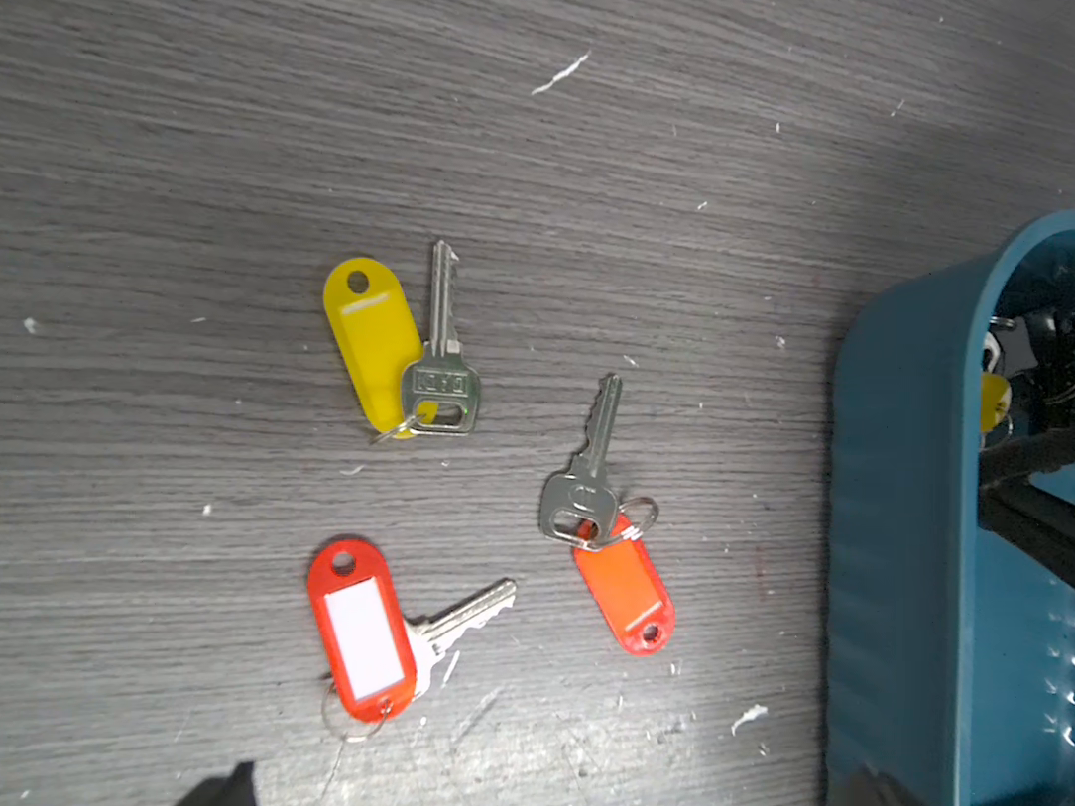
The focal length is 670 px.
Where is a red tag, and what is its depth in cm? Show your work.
Pixel: (348, 580)
Edge pixels: (336, 540), (388, 718)
Size in the image = sqrt((388 - 336)^2 + (718 - 540)^2) = 185 px
Actual size: about 4.9 cm
Depth = focal length * actual size / size in the image = 670 * 4.9 / 185 = 17.7 cm
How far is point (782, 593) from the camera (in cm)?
24.3
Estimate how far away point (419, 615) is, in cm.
19.7
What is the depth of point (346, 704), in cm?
18.3
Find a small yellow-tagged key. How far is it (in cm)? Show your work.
Pixel: (368, 311)
Edge pixels: (342, 355), (416, 328)
Size in the image = sqrt((416 - 342)^2 + (355 - 328)^2) = 79 px
Actual size: about 2.2 cm
Depth = focal length * actual size / size in the image = 670 * 2.2 / 79 = 18.7 cm
